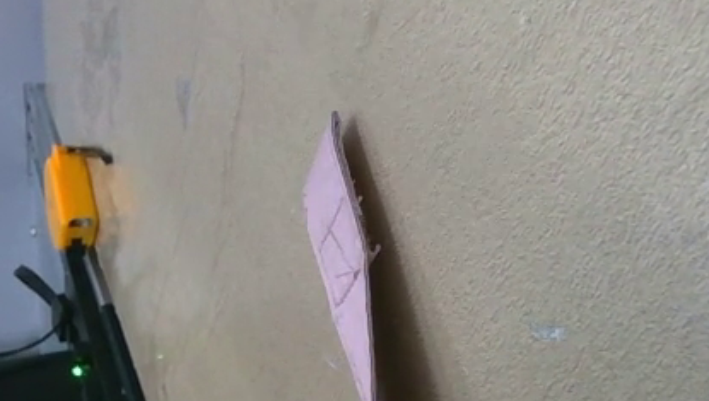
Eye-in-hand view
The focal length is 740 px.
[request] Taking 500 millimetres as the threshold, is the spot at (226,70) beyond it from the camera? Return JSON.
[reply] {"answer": false}
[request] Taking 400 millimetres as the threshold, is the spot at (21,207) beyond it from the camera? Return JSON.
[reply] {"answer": true}
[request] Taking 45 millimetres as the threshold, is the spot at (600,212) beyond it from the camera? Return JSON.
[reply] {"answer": true}
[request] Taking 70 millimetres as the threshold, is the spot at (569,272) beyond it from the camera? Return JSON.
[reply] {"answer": true}
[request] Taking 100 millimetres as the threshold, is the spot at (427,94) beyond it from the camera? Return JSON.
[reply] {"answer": true}
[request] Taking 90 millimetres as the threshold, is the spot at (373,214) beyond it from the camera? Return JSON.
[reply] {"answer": true}
